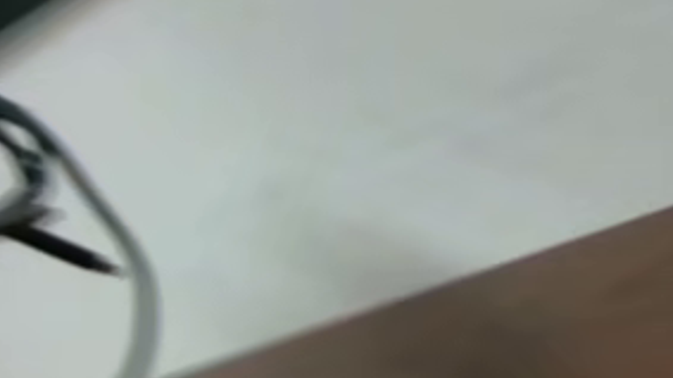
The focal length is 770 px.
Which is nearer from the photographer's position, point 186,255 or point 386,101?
point 386,101

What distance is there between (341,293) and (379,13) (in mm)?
276

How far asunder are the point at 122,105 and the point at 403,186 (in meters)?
0.27

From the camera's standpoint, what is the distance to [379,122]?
0.66 metres

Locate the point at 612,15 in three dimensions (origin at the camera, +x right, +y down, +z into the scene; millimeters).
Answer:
(203, -129, 549)

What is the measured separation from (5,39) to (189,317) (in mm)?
314

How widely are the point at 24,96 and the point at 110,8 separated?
14.4 centimetres

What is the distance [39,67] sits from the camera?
78.0cm

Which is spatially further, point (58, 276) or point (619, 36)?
point (58, 276)

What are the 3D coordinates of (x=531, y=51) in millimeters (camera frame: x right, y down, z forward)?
(151, -107, 584)

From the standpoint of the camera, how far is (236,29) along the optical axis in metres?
0.68

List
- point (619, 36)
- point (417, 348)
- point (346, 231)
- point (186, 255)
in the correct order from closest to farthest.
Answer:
1. point (619, 36)
2. point (417, 348)
3. point (346, 231)
4. point (186, 255)

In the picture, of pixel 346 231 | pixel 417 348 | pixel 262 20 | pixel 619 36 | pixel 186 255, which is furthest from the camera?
pixel 186 255

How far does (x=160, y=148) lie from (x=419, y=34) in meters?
0.28

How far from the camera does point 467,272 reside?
0.69m

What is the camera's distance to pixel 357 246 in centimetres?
72.5

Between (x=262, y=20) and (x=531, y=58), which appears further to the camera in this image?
(x=262, y=20)

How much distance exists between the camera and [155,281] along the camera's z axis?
84.2 centimetres

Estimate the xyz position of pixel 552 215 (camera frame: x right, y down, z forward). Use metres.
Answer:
(0.183, 0.022, 0.634)

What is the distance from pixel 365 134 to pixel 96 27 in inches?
10.07

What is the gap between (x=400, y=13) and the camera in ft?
2.02

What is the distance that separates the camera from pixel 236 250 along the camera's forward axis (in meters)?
0.78

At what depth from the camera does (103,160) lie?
798 millimetres
